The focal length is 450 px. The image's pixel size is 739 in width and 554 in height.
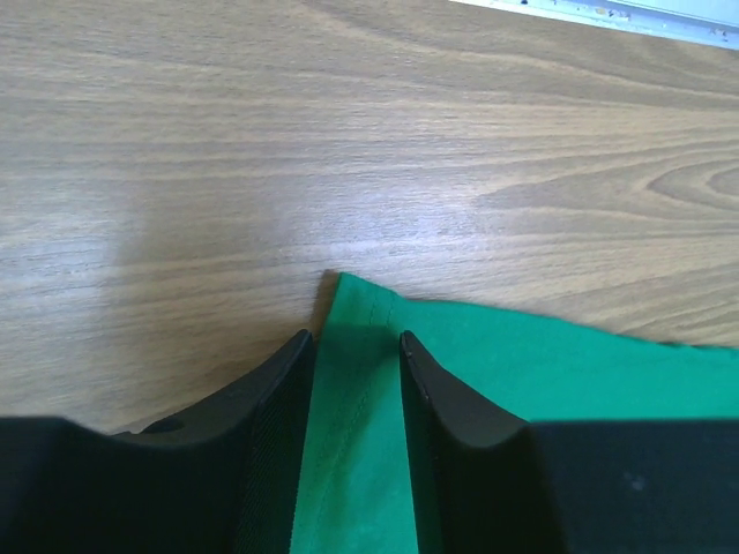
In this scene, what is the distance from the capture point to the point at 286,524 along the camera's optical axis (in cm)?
10.7

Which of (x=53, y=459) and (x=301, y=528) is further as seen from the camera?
(x=301, y=528)

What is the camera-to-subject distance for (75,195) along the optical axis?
122 millimetres

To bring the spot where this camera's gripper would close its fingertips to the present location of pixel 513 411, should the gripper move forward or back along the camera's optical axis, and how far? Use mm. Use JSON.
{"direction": "forward", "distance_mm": 45}

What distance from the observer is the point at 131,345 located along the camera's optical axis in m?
0.133

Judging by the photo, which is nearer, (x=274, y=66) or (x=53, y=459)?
(x=53, y=459)

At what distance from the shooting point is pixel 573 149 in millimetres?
192

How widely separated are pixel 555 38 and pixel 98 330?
197 mm

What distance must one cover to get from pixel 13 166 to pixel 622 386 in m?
0.253

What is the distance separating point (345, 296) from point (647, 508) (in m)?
0.129

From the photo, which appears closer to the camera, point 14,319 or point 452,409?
point 452,409

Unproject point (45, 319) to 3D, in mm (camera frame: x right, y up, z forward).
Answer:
(-90, -10, 123)

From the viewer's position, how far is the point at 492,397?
7.42 inches

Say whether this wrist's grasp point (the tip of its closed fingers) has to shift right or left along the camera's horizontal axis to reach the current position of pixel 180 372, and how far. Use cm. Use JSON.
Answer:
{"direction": "left", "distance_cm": 5.4}

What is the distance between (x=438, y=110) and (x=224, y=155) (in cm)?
7.8

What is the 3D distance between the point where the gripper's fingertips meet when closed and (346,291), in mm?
15

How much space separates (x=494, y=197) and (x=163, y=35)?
0.125m

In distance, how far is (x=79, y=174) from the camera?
122 mm

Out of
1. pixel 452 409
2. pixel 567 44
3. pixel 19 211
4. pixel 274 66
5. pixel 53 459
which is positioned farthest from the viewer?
pixel 567 44

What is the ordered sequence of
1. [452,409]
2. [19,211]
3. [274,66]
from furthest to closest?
[274,66]
[19,211]
[452,409]

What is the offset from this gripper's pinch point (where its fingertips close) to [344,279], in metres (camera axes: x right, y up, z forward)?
(-0.004, 0.017, 0.005)

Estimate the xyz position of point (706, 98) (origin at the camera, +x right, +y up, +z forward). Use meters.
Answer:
(0.166, 0.092, 0.223)

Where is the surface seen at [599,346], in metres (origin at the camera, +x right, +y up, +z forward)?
(0.106, -0.030, 0.210)

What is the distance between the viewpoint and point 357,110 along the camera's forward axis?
15.1 cm

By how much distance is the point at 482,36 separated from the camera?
0.547ft

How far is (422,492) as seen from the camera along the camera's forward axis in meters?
0.084

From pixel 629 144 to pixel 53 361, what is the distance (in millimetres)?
238
